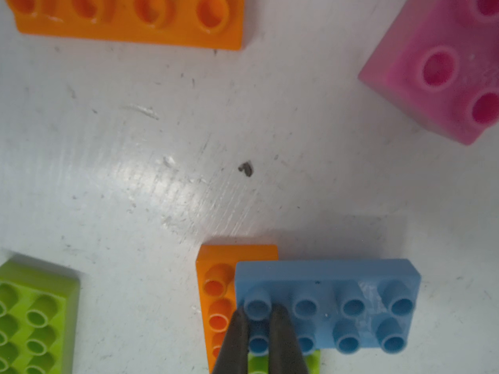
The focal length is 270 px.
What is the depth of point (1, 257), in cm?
10.4
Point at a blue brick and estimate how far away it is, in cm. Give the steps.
Location: (347, 300)
Opposite edges: (244, 308), (414, 306)
Span in the image = sqrt((414 - 244)^2 + (308 - 306)^2) = 170 px
True span ≈ 5.9 cm
Depth = focal length * true span / span in the image = 270 * 5.9 / 170 = 9.4 cm
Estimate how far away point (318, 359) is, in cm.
11.3
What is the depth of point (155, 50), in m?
0.076
